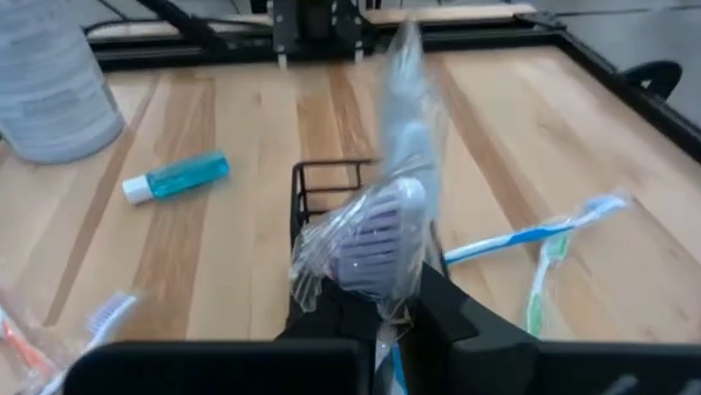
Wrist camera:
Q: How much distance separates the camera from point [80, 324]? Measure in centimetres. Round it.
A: 26
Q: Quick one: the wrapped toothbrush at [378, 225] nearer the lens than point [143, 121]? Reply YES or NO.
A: YES
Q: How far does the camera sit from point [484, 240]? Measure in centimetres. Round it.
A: 30
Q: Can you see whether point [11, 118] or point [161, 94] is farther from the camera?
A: point [161, 94]
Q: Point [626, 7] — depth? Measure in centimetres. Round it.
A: 307
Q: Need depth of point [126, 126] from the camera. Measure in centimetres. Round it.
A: 42
